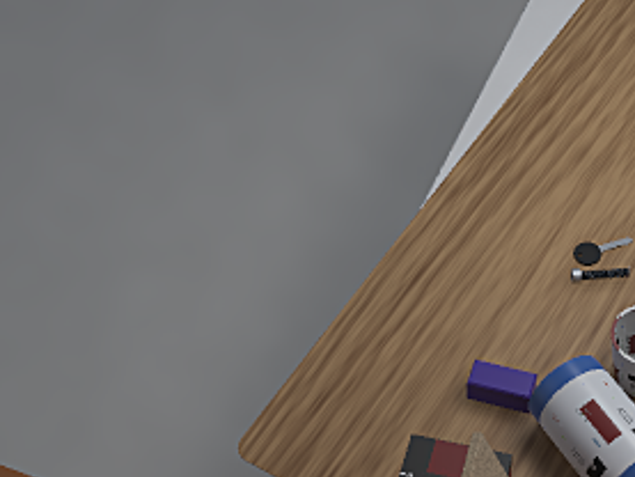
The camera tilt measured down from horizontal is 50°.
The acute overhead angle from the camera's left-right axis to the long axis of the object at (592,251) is 25°.
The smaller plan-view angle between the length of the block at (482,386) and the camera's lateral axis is 21°.
